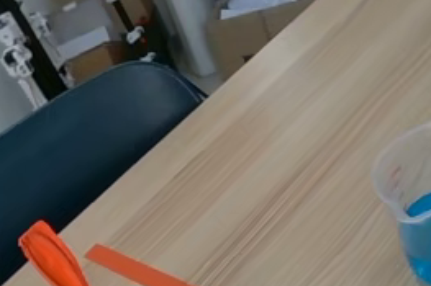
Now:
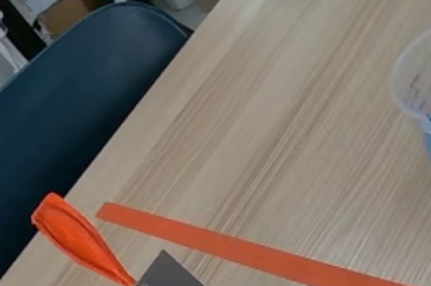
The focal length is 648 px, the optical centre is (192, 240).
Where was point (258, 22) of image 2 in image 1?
[266, 98]
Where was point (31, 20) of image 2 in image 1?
[58, 65]
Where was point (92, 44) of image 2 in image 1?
[109, 96]
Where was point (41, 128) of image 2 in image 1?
[48, 165]
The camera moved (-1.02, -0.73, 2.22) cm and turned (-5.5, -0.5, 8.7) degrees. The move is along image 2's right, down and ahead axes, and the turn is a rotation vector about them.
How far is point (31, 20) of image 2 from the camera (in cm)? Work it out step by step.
In image 1: (58, 65)
Lens distortion: small
Corrected for the turn = (58, 65) rotated by (5.5, 0.5, -8.7) degrees = (30, 20)
Shift in x = 30 - 31 = -1 px, too small to triangulate
Depth by eye: about 213.0 cm
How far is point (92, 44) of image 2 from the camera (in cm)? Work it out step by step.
In image 1: (109, 96)
Lens distortion: small
Corrected for the turn = (109, 96) rotated by (5.5, 0.5, -8.7) degrees = (87, 44)
Shift in x = 87 - 92 = -5 px, too small to triangulate
Depth by eye: about 74.0 cm
